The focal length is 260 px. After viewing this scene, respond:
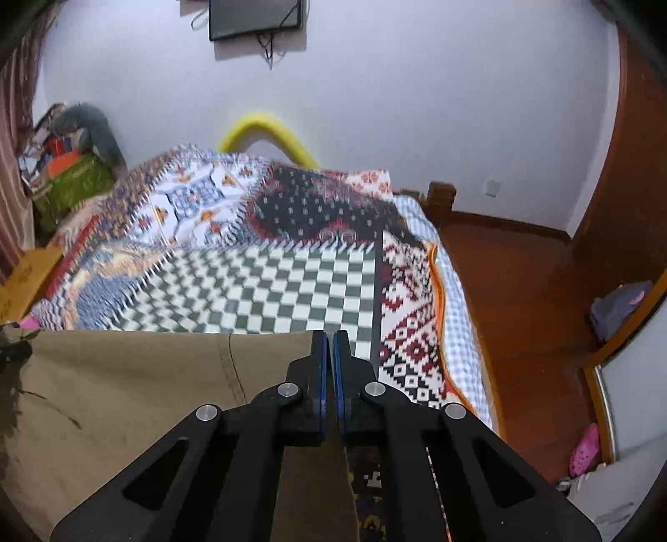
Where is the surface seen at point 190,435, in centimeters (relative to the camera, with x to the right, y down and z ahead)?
(-3.7, 4.3, 5.3)

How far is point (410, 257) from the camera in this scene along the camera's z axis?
0.899 feet

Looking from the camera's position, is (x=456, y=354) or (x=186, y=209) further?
(x=186, y=209)

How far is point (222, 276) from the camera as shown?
26.5 centimetres

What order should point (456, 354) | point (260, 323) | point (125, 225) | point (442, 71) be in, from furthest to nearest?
point (442, 71) > point (125, 225) > point (456, 354) > point (260, 323)

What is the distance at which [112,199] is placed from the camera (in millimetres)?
351

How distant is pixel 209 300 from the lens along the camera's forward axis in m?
0.245

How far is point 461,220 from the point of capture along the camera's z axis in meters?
1.386

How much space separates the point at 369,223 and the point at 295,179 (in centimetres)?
17.5

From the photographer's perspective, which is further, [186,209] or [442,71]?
[442,71]

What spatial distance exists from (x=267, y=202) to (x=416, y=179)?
114.0cm

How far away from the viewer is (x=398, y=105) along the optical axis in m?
0.970

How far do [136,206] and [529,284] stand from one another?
1591 millimetres

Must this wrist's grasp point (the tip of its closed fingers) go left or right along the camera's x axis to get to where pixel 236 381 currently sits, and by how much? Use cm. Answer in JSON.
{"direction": "left", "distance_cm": 5.2}

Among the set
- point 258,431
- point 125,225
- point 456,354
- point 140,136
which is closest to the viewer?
point 258,431

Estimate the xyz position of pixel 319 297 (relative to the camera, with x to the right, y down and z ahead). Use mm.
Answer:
(-6, 19, 236)

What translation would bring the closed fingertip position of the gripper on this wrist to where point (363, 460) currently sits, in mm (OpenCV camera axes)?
(24, 88, 12)

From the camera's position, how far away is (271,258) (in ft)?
0.908

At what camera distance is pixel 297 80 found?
906 mm

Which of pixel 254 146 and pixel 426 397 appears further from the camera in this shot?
pixel 254 146

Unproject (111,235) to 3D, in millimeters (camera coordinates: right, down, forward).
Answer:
(-351, -68, 307)

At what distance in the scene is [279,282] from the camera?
252 millimetres

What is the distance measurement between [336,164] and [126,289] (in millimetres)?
1174

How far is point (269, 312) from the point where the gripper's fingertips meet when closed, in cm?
11.3

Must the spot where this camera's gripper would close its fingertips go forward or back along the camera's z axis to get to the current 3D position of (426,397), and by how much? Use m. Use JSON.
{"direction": "forward", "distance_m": 0.032}

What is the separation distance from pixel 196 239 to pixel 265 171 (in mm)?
176

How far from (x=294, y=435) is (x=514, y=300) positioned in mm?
1315
